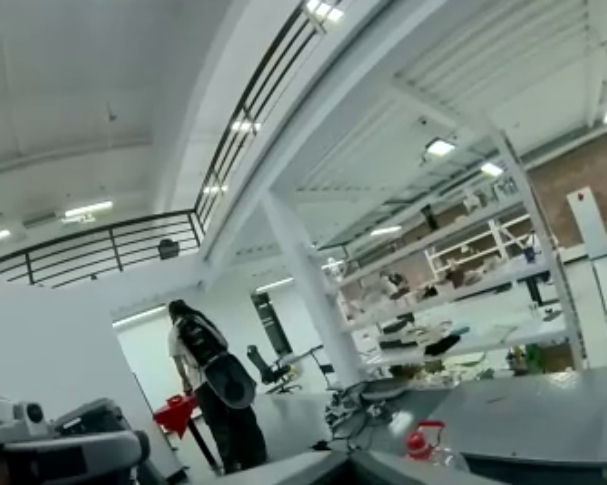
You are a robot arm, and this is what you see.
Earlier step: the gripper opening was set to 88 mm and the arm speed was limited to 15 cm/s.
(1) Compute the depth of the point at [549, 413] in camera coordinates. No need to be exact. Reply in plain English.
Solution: About 2 ft from the camera.
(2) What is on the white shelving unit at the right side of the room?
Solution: Assorted items in cluttered piles
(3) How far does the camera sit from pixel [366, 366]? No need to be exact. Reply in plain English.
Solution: 8 ft from the camera.
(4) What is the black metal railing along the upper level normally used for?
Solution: Preventing people from falling
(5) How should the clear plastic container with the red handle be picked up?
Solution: Grip the handle and keep it upright
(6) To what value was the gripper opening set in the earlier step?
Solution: The gripper opening was set to 88 mm.
